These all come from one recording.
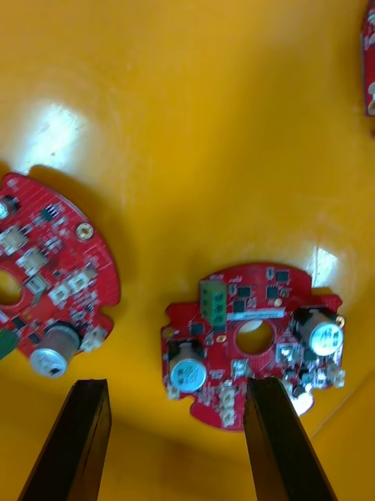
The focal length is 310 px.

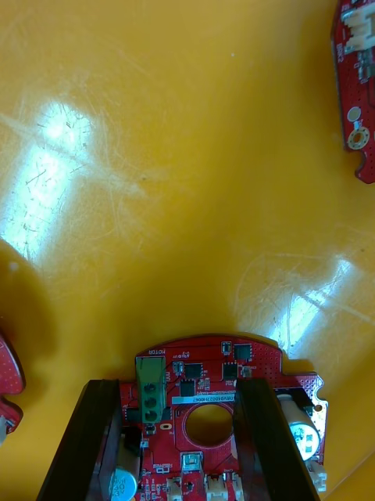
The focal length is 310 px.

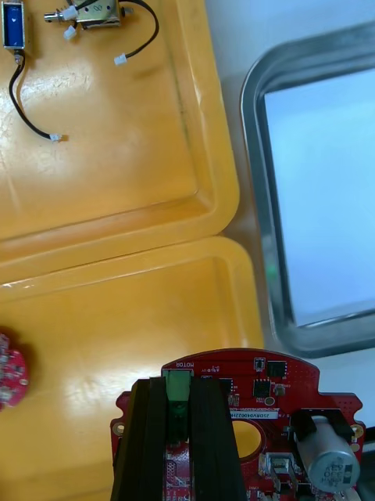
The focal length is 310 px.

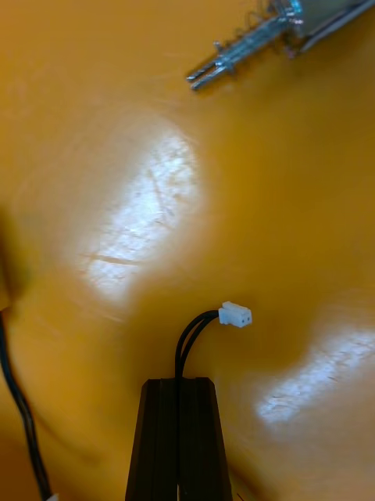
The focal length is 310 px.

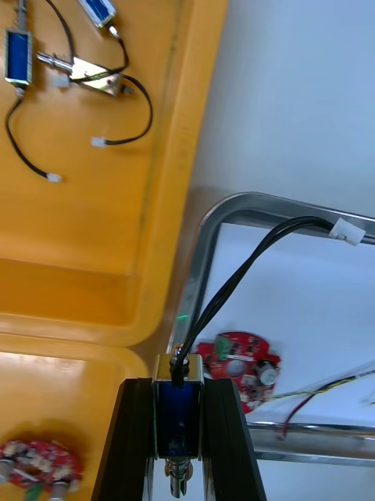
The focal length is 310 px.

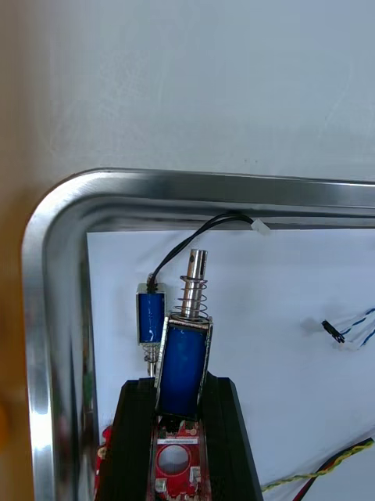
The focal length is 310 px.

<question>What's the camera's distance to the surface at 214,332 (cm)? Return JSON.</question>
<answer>{"estimate_cm": 17.7}</answer>
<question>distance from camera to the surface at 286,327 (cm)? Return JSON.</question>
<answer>{"estimate_cm": 18.3}</answer>
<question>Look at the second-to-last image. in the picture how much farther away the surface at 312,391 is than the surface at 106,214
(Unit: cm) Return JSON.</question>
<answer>{"estimate_cm": 8.3}</answer>
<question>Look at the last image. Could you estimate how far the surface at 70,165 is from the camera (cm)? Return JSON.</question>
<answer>{"estimate_cm": 15.3}</answer>
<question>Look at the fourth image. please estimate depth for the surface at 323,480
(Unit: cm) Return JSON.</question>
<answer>{"estimate_cm": 10.6}</answer>
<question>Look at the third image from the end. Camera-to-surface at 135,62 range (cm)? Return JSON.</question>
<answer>{"estimate_cm": 7.9}</answer>
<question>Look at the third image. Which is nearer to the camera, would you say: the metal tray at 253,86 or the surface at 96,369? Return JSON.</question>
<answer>{"estimate": "metal tray at 253,86"}</answer>
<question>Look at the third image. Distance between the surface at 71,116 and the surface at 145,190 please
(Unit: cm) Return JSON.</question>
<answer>{"estimate_cm": 8.1}</answer>
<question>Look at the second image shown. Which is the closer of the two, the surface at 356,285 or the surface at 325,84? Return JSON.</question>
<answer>{"estimate": "surface at 325,84"}</answer>
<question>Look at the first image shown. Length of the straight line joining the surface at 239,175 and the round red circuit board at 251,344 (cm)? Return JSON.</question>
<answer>{"estimate_cm": 8.5}</answer>
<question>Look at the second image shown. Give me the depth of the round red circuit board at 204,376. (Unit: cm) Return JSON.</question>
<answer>{"estimate_cm": 11.3}</answer>
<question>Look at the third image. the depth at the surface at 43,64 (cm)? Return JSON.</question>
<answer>{"estimate_cm": 23.0}</answer>
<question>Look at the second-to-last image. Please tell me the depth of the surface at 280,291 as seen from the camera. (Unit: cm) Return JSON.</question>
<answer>{"estimate_cm": 27.7}</answer>
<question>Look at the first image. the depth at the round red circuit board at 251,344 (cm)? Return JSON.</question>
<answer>{"estimate_cm": 15.6}</answer>
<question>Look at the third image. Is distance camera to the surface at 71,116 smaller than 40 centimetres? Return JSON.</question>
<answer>{"estimate": true}</answer>
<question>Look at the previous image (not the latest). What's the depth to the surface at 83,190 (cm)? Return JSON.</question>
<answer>{"estimate_cm": 23.1}</answer>
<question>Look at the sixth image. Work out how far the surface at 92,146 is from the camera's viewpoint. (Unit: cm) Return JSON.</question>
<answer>{"estimate_cm": 15.3}</answer>
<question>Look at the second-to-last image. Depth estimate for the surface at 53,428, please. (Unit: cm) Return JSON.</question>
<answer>{"estimate_cm": 30.4}</answer>
